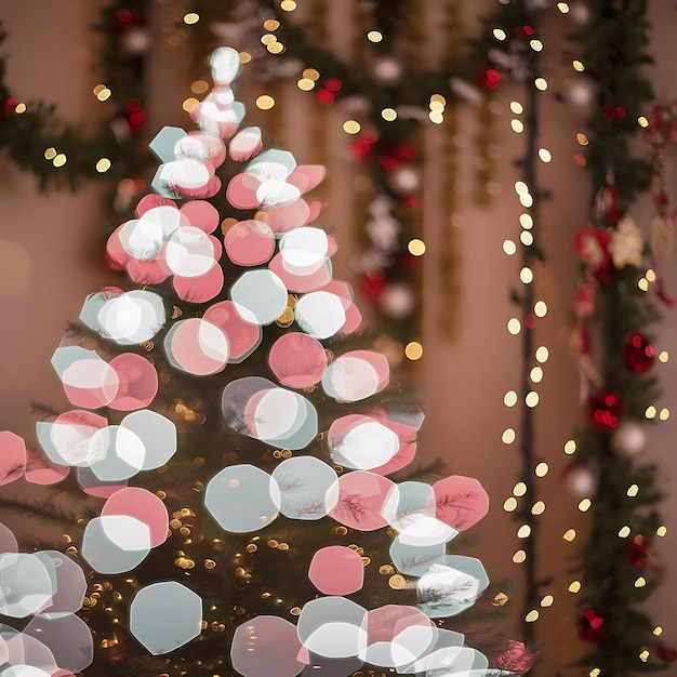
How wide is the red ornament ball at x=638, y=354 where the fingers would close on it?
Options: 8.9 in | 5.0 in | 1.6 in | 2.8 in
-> 2.8 in
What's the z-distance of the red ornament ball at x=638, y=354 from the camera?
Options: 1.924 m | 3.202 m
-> 1.924 m
